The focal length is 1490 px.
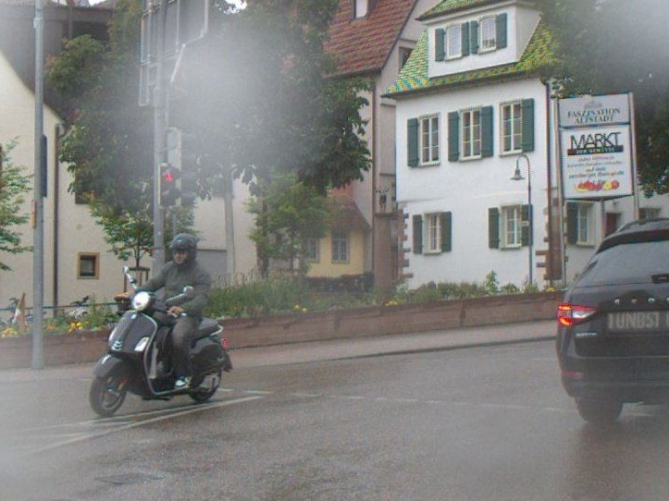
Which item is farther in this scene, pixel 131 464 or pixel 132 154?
pixel 132 154

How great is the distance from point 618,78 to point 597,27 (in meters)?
1.16

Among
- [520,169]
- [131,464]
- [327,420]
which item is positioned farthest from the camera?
[520,169]

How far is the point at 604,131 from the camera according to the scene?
28404mm

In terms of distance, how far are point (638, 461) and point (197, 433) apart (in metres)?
3.74

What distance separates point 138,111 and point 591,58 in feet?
38.4

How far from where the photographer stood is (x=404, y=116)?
54471 mm

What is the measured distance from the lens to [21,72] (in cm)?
4000

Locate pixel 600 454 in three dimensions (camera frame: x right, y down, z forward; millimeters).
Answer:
(1737, 1274, 9960)

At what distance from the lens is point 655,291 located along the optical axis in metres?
10.2

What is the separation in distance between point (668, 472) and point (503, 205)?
41.3 m

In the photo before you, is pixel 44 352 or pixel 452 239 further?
pixel 452 239

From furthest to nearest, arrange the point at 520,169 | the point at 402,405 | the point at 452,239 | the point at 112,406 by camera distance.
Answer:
1. the point at 452,239
2. the point at 520,169
3. the point at 112,406
4. the point at 402,405

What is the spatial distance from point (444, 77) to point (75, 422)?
40878 mm

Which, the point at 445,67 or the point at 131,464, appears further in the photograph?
the point at 445,67

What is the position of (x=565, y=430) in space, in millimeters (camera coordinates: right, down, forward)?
(1646, 1225, 10866)

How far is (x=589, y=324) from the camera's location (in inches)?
405

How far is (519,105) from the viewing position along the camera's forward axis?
166 feet

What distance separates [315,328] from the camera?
24464 mm

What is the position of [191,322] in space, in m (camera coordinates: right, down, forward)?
(-1.43, 0.68, 14.83)

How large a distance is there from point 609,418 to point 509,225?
39.9 metres

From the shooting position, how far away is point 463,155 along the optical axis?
52.2 metres

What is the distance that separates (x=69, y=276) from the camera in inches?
1584
